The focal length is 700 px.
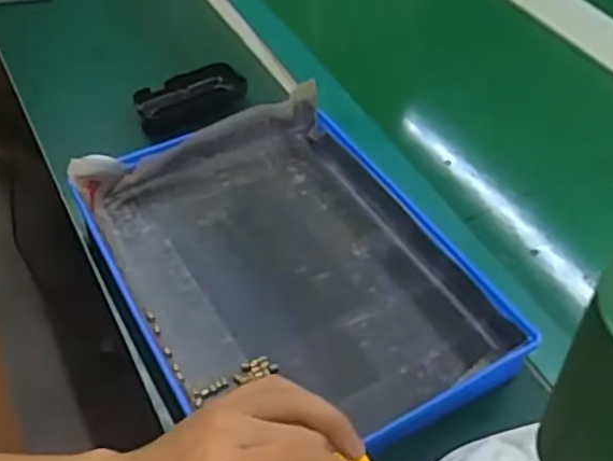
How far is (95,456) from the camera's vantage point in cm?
39.6

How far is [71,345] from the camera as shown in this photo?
140.1cm

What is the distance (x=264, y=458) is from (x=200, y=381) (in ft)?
0.577

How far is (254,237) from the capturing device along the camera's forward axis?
1.919 ft

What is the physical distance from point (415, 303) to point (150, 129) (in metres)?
0.319

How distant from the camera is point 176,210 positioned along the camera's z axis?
59.8 cm

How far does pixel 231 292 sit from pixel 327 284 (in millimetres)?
75

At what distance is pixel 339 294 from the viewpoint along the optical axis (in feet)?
1.768

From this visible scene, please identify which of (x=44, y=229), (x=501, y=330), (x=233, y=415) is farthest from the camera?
(x=44, y=229)

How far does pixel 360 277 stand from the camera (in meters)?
0.549

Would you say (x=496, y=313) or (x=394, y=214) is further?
(x=394, y=214)

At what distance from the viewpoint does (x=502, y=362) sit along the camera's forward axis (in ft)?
1.516

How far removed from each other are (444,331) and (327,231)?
0.131 meters

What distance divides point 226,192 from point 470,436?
29.2 cm

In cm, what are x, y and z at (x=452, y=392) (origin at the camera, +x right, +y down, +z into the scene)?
(9.3, 10.4, 44.9)

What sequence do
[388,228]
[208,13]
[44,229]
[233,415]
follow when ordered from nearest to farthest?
[233,415], [388,228], [208,13], [44,229]

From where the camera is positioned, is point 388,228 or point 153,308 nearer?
point 153,308

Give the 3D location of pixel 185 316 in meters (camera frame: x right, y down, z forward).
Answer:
(-0.091, 0.064, 0.525)

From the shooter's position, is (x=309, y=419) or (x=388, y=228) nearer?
(x=309, y=419)

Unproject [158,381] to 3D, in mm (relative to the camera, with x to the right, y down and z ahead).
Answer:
(-104, 106, 489)

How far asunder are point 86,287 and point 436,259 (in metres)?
1.136

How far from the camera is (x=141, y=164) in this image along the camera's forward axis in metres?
0.589

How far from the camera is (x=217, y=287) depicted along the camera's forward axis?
1.784ft
